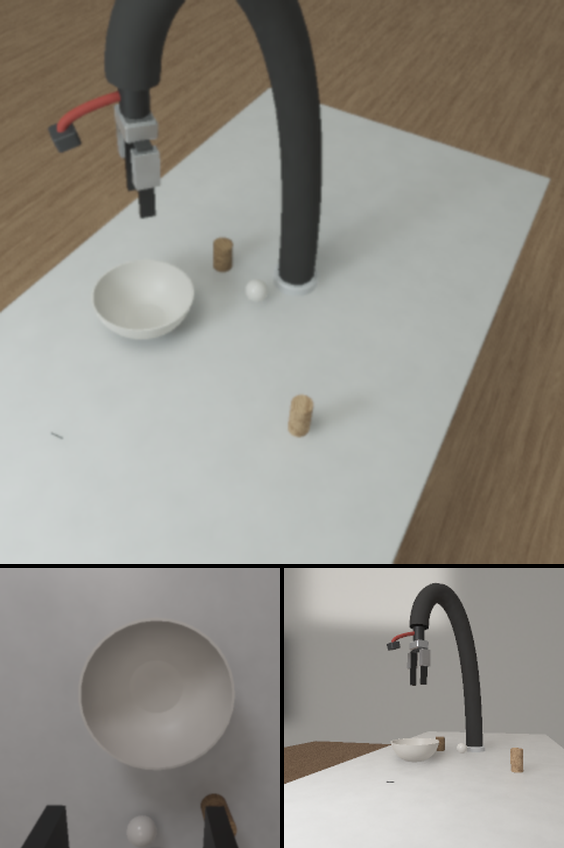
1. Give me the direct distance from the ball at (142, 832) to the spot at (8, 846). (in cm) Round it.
22 cm
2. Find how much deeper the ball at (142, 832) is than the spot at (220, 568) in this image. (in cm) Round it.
6 cm
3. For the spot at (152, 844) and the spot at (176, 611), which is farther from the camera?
the spot at (152, 844)
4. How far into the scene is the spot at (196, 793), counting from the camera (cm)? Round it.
44 cm
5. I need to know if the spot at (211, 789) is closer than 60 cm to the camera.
yes
